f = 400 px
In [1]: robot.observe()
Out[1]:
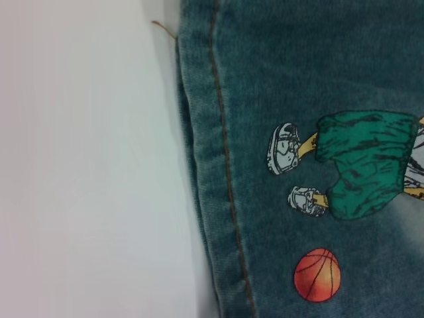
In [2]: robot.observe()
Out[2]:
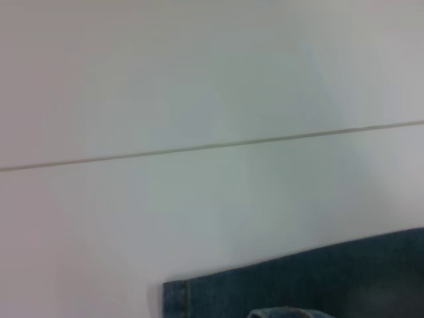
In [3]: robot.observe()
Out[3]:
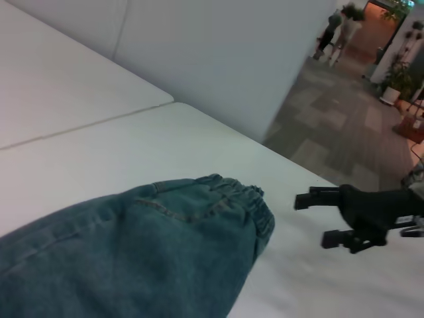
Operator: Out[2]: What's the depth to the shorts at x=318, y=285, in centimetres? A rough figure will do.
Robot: 32
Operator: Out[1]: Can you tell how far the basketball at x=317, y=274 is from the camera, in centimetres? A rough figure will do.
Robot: 20
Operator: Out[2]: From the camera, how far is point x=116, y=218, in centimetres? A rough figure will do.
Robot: 33
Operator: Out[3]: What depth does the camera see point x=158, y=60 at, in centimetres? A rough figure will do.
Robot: 93
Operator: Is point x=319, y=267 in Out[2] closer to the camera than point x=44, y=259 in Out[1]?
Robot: no
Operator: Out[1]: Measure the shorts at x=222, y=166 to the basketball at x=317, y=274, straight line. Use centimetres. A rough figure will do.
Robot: 8
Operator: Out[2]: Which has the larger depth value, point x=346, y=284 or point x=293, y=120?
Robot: point x=293, y=120
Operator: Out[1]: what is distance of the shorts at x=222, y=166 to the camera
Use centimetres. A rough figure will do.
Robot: 18
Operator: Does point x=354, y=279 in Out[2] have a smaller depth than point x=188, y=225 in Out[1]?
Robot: no
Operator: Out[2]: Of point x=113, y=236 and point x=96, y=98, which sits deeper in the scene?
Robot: point x=96, y=98
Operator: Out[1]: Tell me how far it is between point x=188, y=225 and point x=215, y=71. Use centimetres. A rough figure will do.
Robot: 7
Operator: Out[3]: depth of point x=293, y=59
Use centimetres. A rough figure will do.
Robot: 79
